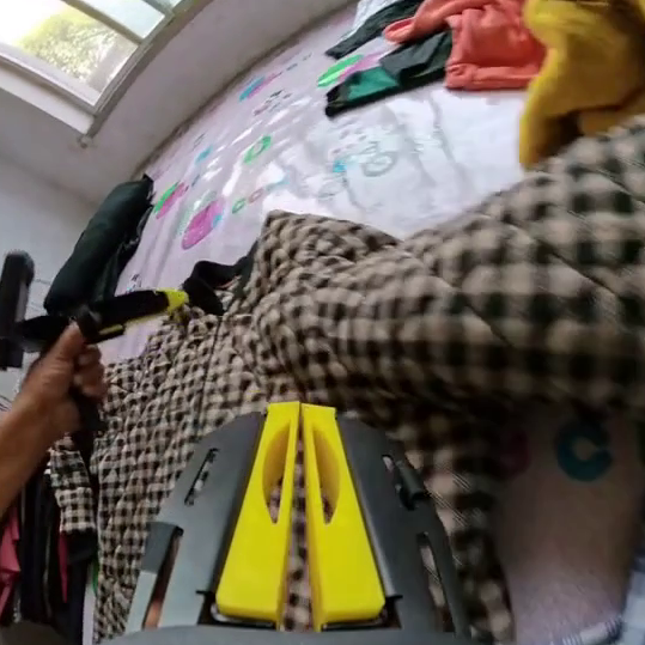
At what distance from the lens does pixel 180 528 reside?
0.061 meters

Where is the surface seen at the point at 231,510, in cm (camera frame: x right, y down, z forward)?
(-2.1, 4.2, 6.7)

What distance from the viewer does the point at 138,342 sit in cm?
65.7

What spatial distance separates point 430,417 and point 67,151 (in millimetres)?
2554

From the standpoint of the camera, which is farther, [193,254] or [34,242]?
[34,242]

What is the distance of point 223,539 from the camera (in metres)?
0.060

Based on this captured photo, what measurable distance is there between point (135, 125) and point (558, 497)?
232.2cm

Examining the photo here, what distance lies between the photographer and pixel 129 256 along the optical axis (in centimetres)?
102.7

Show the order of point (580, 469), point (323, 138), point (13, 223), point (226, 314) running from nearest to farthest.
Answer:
point (580, 469)
point (226, 314)
point (323, 138)
point (13, 223)

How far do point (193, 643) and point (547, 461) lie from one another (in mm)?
249

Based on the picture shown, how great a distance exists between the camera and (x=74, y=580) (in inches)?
16.17

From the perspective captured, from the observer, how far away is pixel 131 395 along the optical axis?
1.554 ft

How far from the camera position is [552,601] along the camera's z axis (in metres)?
0.144

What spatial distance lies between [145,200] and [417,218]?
1.126 metres

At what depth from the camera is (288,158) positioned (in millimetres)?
639

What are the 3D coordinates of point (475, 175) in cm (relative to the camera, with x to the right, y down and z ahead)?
(17.6, -17.5, 36.2)

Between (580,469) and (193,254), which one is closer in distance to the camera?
(580,469)

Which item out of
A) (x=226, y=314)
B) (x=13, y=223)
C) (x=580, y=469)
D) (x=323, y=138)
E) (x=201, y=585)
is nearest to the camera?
(x=201, y=585)

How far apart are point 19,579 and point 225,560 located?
0.765 metres

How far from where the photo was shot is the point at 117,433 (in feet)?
1.474

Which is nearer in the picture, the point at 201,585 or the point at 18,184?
the point at 201,585

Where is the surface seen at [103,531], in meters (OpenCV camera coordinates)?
(-0.333, 0.301, 0.370)

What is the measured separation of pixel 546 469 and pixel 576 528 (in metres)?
0.047
